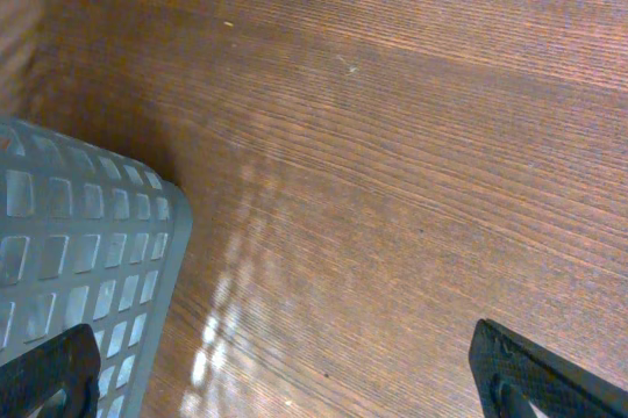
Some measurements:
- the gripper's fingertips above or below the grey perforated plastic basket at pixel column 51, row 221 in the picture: Below
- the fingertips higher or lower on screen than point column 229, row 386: Higher
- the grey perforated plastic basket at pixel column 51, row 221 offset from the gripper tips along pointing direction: 10.4 cm
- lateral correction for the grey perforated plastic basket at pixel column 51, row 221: Left
